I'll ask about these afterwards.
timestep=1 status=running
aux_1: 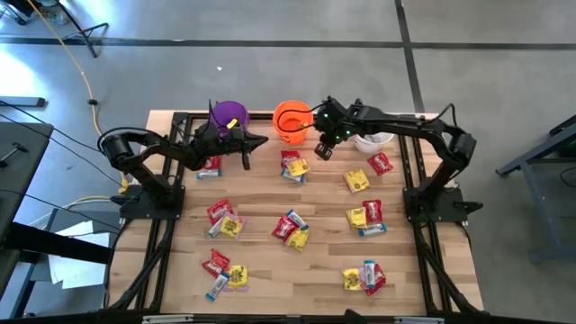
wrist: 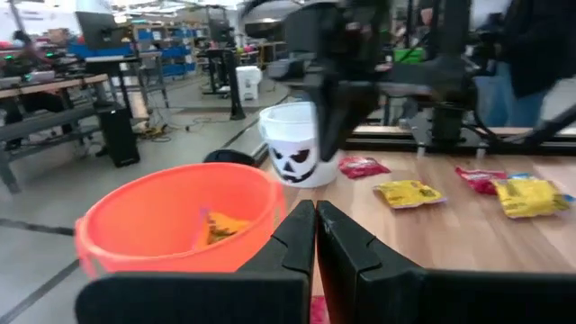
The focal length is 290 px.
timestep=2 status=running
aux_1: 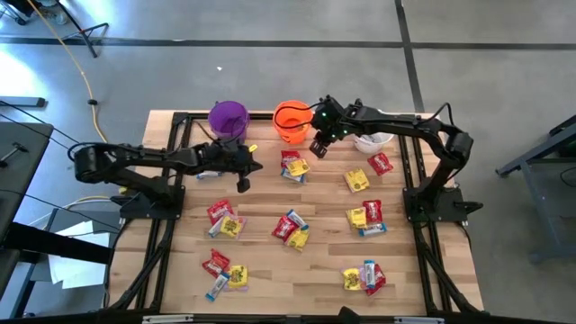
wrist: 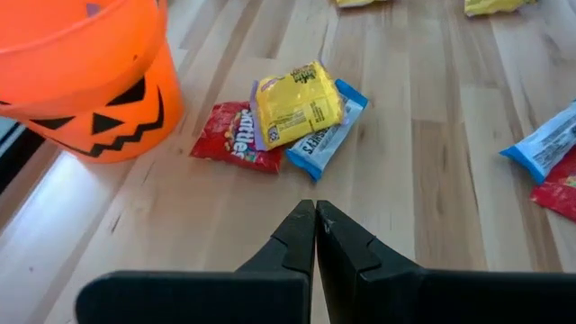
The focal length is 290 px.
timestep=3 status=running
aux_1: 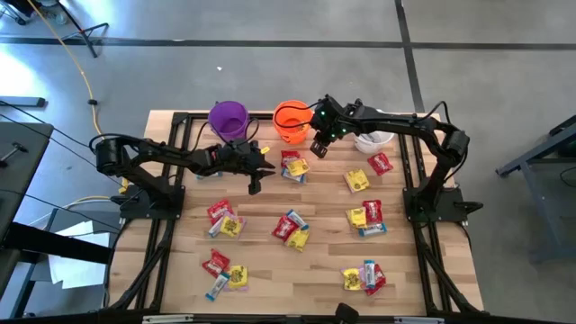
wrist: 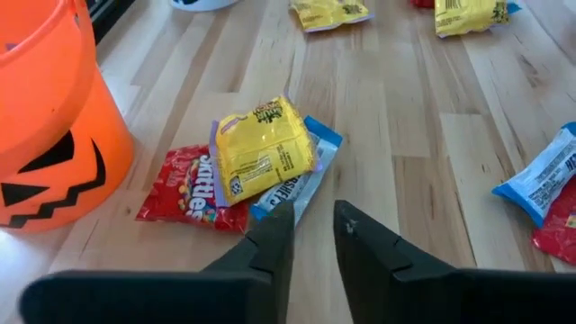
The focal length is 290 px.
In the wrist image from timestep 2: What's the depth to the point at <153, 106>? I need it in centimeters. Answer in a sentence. From where the picture was taken, the point at <153, 106> is about 22.3 cm away.
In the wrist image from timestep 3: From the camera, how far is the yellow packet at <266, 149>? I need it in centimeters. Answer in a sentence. Seen from the camera, the yellow packet at <266, 149> lies at a depth of 20.4 cm.
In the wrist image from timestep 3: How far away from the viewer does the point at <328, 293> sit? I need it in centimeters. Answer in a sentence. The depth of the point at <328, 293> is 16.9 cm.
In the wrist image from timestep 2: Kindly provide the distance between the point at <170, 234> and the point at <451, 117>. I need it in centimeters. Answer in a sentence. Measured point to point, the point at <170, 234> and the point at <451, 117> are 24.5 cm apart.
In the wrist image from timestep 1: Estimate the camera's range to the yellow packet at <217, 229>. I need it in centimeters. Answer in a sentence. The range from the camera to the yellow packet at <217, 229> is 29.1 cm.
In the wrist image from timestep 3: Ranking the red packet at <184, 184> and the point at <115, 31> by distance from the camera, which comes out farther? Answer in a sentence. Depth comparison of the red packet at <184, 184> and the point at <115, 31>: the farther is the point at <115, 31>.
